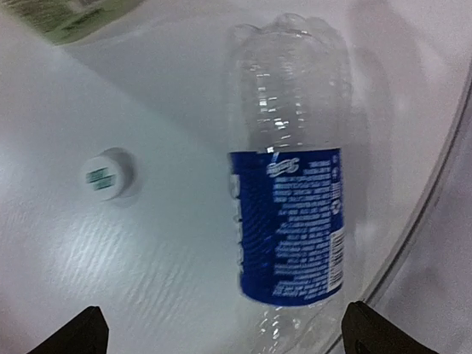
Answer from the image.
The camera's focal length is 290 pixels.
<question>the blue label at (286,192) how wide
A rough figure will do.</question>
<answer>5 cm</answer>
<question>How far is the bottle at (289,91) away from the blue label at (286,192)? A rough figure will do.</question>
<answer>8 cm</answer>
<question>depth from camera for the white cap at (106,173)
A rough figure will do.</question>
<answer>18 cm</answer>
